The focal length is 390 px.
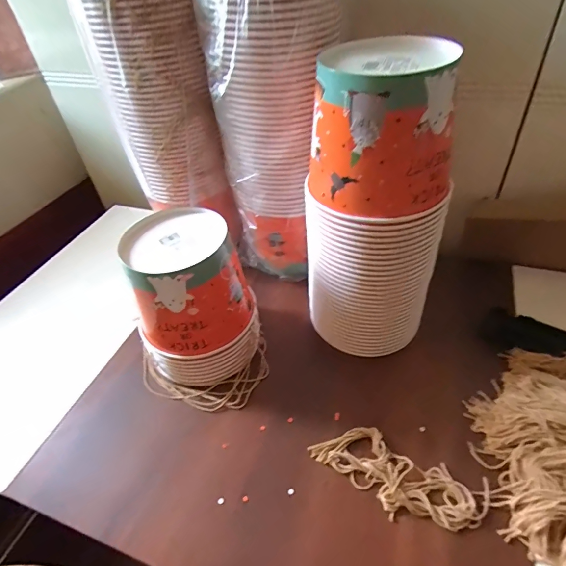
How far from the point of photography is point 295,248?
0.637 metres

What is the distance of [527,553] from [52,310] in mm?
820

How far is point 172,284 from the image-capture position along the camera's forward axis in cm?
42.5

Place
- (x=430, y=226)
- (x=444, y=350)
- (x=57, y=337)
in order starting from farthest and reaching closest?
(x=57, y=337)
(x=444, y=350)
(x=430, y=226)

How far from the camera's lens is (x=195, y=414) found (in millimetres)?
505

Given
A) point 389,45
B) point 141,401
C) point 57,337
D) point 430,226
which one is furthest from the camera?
point 57,337

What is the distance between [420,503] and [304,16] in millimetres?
538

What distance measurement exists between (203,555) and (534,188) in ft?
2.224

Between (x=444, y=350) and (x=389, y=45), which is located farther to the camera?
(x=444, y=350)

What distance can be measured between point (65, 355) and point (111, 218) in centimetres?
30.7

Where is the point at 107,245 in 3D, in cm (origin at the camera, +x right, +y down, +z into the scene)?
(-38.0, -8.0, 83.7)

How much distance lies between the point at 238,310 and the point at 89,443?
0.820 feet

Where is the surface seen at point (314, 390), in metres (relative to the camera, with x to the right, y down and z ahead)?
(0.041, 0.143, 0.516)

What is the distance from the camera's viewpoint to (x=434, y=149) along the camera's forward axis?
36.8 cm

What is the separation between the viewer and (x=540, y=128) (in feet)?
1.875

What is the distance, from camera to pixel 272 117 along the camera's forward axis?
48.1 cm

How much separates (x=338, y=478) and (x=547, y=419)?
23.8 centimetres

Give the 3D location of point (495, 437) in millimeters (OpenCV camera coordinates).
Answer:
(244, 177, 444)

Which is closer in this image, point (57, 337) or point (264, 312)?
point (264, 312)

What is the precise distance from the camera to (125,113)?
57.8cm

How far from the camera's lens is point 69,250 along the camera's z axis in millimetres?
798

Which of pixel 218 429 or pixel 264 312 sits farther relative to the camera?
pixel 264 312

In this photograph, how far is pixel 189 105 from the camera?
1.759 ft
